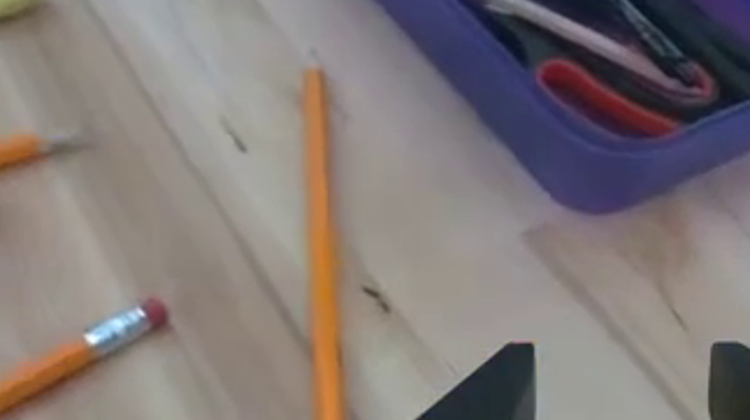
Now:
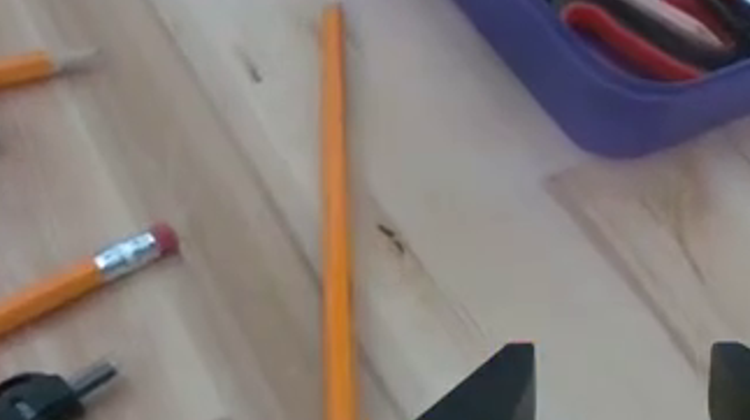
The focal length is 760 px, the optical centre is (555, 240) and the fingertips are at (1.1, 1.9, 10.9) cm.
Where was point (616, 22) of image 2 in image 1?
[592, 78]
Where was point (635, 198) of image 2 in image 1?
[615, 250]
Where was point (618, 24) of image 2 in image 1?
[594, 80]
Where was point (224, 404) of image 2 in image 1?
out of view
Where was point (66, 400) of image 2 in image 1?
out of view
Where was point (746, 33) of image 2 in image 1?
[721, 82]
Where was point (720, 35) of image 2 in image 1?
[695, 87]
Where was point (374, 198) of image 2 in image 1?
[359, 259]
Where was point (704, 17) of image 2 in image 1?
[678, 70]
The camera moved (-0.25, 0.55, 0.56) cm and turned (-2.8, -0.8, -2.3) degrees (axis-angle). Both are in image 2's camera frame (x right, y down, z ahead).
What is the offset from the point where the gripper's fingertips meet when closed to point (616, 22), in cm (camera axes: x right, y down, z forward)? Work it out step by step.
Same point in image 1: (592, 78)
Lens distortion: small, but the shift is too small to rely on once the turn is undone
Depth by eye ~ 28.0 cm
Right of the camera = (x - centre x) * depth / focal length = (616 - 555) * 28.0 / 760 = 2.2 cm
Down from the camera = (y - centre y) * depth / focal length = (22 - 240) * 28.0 / 760 = -8.0 cm
From the fingertips = (right, down, depth) - fingertips = (2.2, -8.0, 28.0) - (1.1, 1.9, 10.9) = (1.1, -9.9, 17.1) cm
Would closing now pinch that exact spot? no
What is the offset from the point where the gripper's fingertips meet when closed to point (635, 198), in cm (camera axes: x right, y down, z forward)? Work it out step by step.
Same point in image 1: (615, 250)
Lens distortion: small, but the shift is too small to rely on once the turn is undone
Depth by eye ~ 24.7 cm
Right of the camera = (x - centre x) * depth / focal length = (635 - 555) * 24.7 / 760 = 2.6 cm
Down from the camera = (y - centre y) * depth / focal length = (198 - 240) * 24.7 / 760 = -1.4 cm
From the fingertips = (right, down, depth) - fingertips = (2.6, -1.4, 24.7) - (1.1, 1.9, 10.9) = (1.5, -3.3, 13.8) cm
Would closing now pinch that exact spot? no
